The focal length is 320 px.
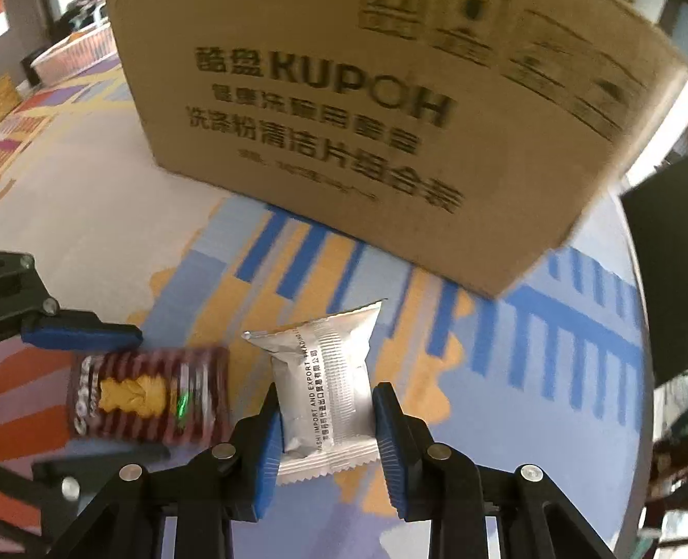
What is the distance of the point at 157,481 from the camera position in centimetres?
6.0

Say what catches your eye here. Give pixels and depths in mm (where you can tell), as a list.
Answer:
- silver snack packet (326,383): 96 mm
- dark chair (677,260)

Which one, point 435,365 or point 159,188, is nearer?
point 435,365

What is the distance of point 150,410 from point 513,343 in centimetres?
17.8

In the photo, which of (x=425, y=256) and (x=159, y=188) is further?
(x=159, y=188)

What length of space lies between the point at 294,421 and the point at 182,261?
0.360 ft

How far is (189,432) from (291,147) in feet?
0.424

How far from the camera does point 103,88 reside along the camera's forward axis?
11.14 inches

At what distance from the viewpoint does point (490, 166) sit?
9.6 cm

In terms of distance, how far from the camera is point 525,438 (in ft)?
0.410

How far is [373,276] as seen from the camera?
0.162 metres

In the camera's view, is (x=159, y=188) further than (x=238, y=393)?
Yes

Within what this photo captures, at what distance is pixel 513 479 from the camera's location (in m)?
0.065

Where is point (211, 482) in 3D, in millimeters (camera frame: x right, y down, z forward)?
(-32, 48, 60)

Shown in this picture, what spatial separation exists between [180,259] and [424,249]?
0.418 feet

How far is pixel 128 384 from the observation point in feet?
0.356

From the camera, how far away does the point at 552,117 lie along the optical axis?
7.0 cm

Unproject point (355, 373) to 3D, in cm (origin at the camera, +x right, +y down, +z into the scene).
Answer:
(0.4, 3.1, 10.1)
